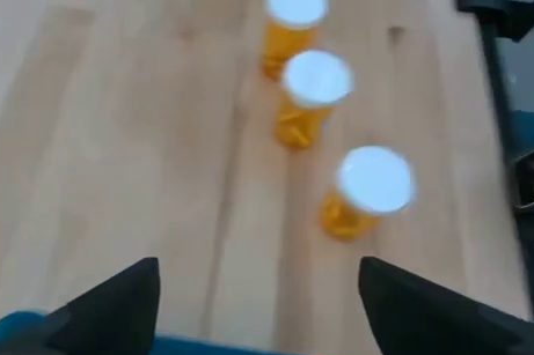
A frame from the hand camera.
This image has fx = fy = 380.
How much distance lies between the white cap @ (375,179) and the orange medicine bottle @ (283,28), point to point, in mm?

Approx. 139 mm

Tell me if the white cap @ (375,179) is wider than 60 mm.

No

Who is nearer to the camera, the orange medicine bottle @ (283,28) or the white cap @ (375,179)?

The white cap

